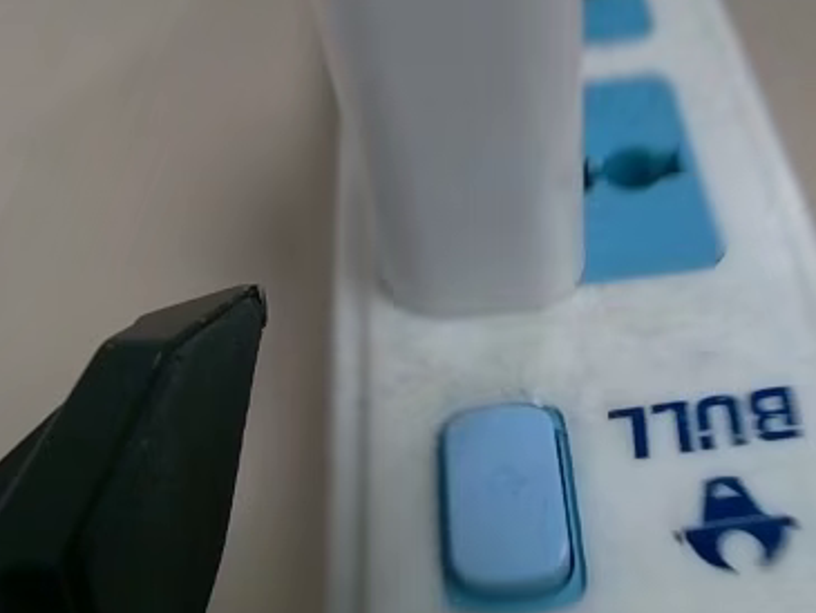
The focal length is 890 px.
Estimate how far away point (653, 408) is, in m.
0.09
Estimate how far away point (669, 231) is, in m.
0.10
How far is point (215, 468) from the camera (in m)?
0.08
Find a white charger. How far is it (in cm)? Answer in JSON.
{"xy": [443, 23], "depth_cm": 7.4}
